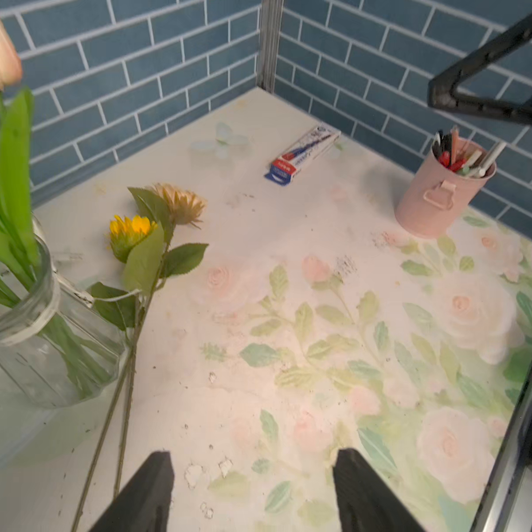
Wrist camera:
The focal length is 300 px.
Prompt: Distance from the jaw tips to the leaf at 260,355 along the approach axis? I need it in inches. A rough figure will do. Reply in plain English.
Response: Approx. 10 inches.

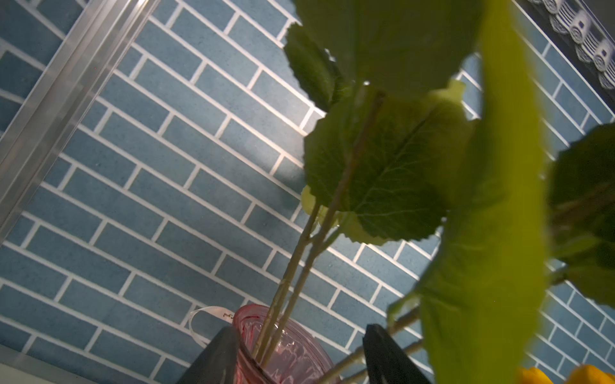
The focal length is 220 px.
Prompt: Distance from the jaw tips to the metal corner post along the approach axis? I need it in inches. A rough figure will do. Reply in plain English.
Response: Approx. 10 inches.

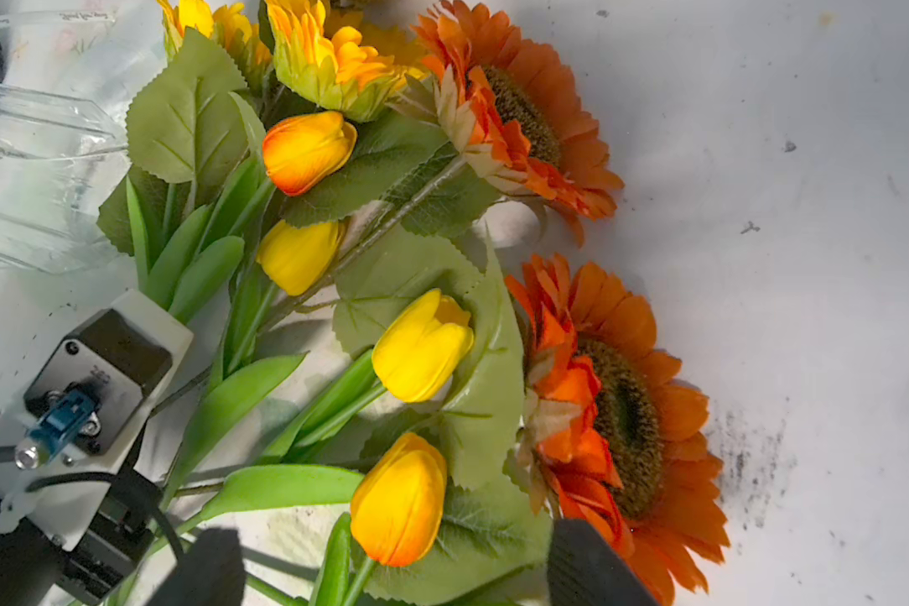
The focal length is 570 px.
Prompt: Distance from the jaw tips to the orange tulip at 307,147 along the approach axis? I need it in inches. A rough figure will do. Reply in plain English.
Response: Approx. 7 inches.

